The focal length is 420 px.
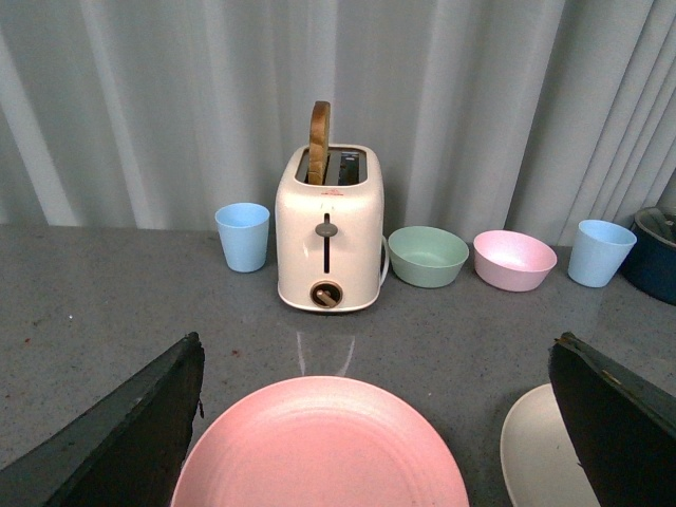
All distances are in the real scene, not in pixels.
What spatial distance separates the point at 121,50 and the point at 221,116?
6.16 inches

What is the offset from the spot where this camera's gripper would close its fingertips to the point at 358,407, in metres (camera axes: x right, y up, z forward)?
(0.011, -0.123, 0.311)

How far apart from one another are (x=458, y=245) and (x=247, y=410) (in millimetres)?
397

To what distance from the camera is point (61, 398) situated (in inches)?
16.74

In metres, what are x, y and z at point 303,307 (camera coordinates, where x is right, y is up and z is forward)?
(-0.043, -0.061, 0.537)

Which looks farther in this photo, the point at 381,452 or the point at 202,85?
the point at 202,85

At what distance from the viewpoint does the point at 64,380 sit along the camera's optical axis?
445 mm

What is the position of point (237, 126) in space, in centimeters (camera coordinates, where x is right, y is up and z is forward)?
(-15.1, 20.0, 63.0)

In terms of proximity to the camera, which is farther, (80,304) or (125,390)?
(80,304)

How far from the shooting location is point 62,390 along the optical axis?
1.425ft

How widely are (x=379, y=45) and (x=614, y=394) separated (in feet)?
2.023

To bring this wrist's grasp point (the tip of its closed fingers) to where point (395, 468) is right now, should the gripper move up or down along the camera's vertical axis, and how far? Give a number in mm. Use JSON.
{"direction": "down", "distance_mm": 163}

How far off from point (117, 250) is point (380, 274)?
1.399ft

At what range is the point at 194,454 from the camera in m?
0.352

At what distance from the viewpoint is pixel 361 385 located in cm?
41.4

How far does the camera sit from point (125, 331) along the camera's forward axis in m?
0.516

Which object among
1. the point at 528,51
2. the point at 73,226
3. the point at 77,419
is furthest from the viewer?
the point at 73,226

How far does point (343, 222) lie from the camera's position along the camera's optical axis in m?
0.469

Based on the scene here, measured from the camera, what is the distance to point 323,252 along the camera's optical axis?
489 millimetres

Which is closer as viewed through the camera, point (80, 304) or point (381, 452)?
point (381, 452)

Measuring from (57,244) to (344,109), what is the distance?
0.520 m

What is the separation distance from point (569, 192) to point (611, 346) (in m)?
0.263

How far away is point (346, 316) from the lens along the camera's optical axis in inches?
21.62

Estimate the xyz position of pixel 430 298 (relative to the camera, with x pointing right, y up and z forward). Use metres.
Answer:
(0.129, -0.054, 0.586)

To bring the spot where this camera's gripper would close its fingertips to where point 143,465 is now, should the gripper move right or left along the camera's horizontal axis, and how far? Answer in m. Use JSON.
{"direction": "left", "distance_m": 0.043}

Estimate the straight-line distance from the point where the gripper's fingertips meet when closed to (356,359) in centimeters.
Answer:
39.6

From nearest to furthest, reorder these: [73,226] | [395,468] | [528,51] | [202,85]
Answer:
[395,468] → [528,51] → [202,85] → [73,226]
